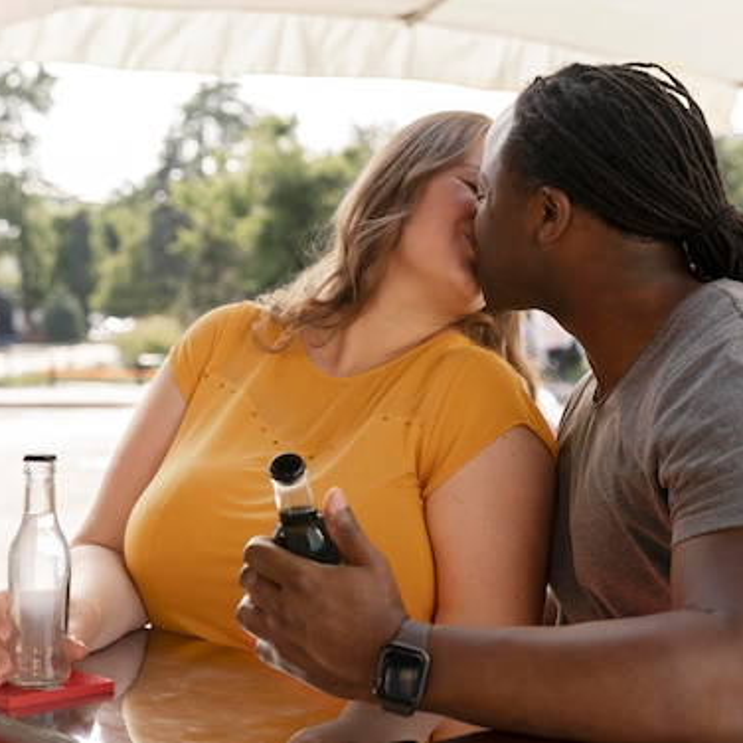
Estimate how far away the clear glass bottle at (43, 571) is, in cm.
176.9
